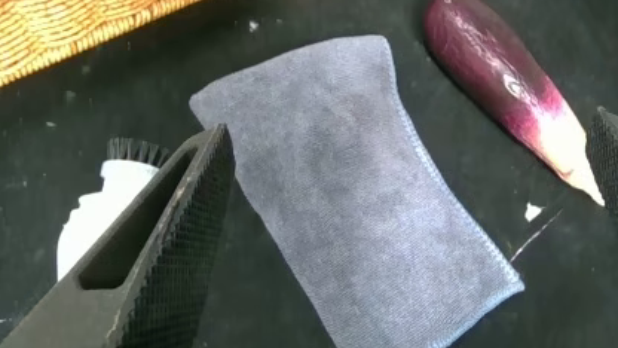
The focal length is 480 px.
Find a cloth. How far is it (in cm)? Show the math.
Location: (401, 269)
Opposite edges: (277, 57), (451, 341)
Size in the image = √((451 - 277)² + (341 - 57)²) = 333 px
True size ≈ 16.7 cm
Depth = focal length × true size / size in the image = 480 × 16.7 / 333 = 24.1 cm
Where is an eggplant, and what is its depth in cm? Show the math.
Location: (477, 48)
Opposite edges: (499, 121), (545, 75)
Size in the image = √((545 - 499)² + (121 - 75)²) = 65 px
True size ≈ 3.9 cm
Depth = focal length × true size / size in the image = 480 × 3.9 / 65 = 28.8 cm
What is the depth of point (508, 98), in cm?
28.8
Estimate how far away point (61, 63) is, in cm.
24.6
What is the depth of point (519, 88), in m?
0.286
